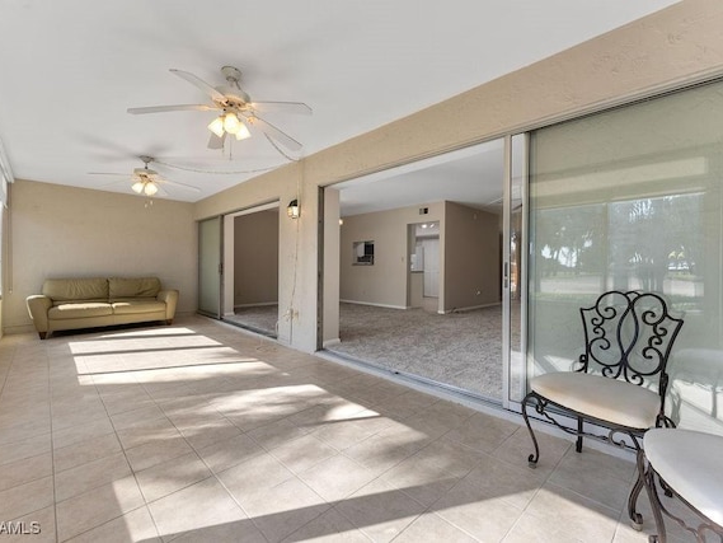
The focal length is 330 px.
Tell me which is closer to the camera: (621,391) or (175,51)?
(621,391)

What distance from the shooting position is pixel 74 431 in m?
2.18

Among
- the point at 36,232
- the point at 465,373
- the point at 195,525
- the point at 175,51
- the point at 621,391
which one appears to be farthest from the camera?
the point at 36,232

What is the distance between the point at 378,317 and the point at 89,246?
5654mm

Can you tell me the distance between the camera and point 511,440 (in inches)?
85.1

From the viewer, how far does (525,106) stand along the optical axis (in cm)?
236

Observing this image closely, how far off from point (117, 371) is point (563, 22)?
4708 mm

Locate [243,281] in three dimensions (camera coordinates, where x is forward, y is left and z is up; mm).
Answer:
(8258, 2984, -250)

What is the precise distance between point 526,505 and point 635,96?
7.61 feet

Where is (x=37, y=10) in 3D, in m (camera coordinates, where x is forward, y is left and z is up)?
(1.83, 1.82, 1.46)

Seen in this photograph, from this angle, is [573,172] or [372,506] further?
[573,172]

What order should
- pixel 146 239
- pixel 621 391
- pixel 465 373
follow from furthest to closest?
pixel 146 239 > pixel 465 373 > pixel 621 391

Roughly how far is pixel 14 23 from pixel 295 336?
363 cm

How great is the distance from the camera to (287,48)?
216 cm

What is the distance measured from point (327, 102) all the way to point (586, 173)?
2.09 m

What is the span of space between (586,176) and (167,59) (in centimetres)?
295

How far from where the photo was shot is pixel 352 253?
9.51 metres

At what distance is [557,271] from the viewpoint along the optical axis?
2.33 m

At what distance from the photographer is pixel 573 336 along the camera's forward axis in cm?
227

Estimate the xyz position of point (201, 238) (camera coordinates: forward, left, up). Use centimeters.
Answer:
(727, 356, 74)

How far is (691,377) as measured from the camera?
183 cm

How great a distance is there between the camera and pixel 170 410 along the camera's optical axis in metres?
2.53
